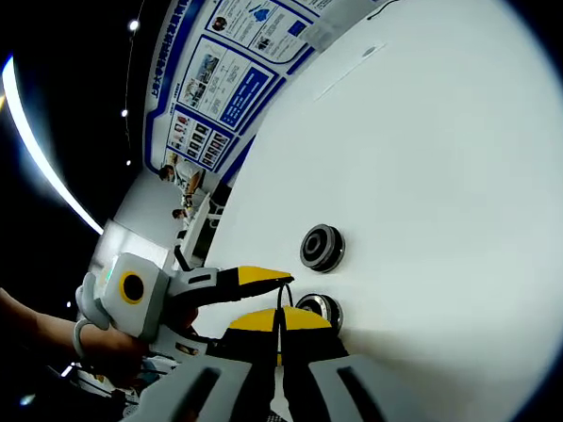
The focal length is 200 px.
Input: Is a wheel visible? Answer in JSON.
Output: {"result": true}
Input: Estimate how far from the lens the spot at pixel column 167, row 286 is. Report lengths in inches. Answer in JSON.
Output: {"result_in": 5.9}
